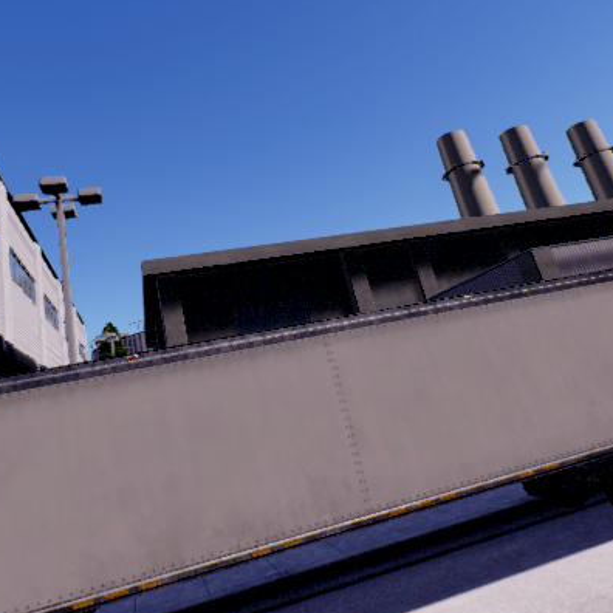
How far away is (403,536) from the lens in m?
10.0

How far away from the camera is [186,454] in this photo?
22.3 ft

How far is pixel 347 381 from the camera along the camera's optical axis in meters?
7.73

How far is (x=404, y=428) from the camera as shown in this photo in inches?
308

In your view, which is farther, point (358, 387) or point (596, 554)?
point (596, 554)

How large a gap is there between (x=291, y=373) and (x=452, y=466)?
271cm

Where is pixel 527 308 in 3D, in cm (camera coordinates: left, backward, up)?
(-370, -900, 3)

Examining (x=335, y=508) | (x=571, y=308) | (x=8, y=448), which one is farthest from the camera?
(x=571, y=308)

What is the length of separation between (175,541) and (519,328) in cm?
624

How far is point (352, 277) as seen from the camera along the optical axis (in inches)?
1062

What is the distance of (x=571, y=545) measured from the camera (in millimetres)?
8903

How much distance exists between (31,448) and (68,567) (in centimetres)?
146

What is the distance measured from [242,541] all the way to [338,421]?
2011 millimetres

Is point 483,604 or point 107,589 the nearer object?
point 107,589

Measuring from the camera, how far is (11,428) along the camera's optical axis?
6.23 meters

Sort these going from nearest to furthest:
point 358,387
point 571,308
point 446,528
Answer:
point 358,387
point 571,308
point 446,528

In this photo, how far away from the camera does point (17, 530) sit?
6037mm

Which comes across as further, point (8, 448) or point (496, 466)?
point (496, 466)

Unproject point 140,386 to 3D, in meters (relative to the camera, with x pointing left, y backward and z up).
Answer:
(2.32, -6.82, -1.07)

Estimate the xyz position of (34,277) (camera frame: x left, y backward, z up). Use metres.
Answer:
(15.92, -27.42, 1.68)

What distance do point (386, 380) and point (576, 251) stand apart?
1703 centimetres

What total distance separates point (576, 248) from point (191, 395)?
19.6 meters

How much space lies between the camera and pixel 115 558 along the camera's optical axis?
6.30m
